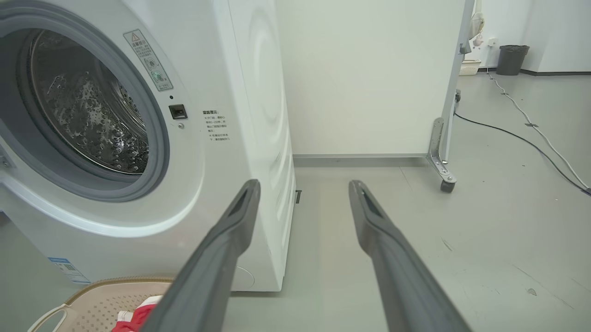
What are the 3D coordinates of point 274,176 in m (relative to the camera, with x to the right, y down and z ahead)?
(-0.040, 0.027, 0.492)

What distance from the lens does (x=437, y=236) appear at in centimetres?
64.6

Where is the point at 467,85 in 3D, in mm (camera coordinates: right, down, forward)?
(1585, -716, 2013)

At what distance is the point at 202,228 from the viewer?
41.6 centimetres

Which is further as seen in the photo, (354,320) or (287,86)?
(287,86)

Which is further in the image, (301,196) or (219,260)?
(301,196)

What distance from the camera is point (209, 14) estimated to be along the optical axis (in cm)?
24.3

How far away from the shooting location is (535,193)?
752 mm

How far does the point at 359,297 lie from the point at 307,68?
27.83 inches

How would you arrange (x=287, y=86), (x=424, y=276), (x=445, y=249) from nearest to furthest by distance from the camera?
1. (x=424, y=276)
2. (x=445, y=249)
3. (x=287, y=86)

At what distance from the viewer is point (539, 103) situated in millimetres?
1486

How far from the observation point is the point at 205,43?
25.7 cm

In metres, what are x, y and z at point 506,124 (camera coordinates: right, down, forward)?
(1.224, -0.227, 1.257)

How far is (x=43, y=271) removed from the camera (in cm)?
64.9

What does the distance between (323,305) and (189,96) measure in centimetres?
50.5

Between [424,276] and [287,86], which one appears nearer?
[424,276]

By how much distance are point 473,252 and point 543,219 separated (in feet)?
0.971

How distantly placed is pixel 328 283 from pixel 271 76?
1.670 ft

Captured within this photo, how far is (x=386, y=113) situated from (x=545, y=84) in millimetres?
2181

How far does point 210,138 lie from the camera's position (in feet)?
1.041

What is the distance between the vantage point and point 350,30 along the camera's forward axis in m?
0.715

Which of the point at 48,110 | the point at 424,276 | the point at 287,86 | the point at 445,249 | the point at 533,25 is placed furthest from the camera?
the point at 533,25

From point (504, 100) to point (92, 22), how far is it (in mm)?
2249
